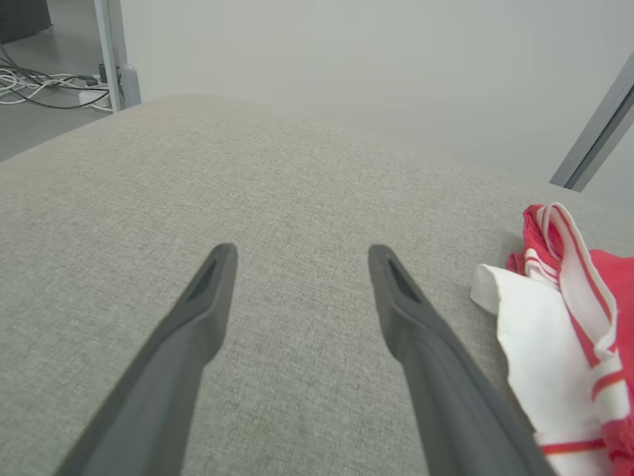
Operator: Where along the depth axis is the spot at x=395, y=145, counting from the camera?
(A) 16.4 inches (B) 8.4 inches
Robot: (A) 16.4 inches
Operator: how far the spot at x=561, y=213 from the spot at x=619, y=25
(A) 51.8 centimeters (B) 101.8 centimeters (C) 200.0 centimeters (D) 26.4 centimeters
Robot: (A) 51.8 centimeters
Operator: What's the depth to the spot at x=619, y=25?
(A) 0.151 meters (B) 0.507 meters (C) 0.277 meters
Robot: (B) 0.507 meters
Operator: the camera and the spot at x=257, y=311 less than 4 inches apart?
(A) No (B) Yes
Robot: (A) No
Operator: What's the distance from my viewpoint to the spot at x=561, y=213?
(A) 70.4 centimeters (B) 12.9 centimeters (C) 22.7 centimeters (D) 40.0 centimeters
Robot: (C) 22.7 centimeters
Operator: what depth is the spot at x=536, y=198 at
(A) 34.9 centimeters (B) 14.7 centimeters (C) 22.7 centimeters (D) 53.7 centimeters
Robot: (A) 34.9 centimeters
